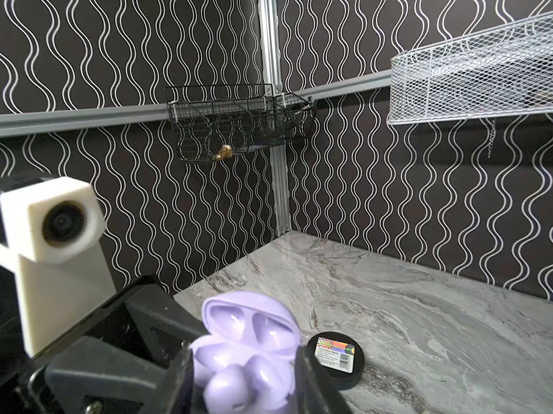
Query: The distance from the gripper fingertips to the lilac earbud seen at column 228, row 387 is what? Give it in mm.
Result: Close to 12 mm.
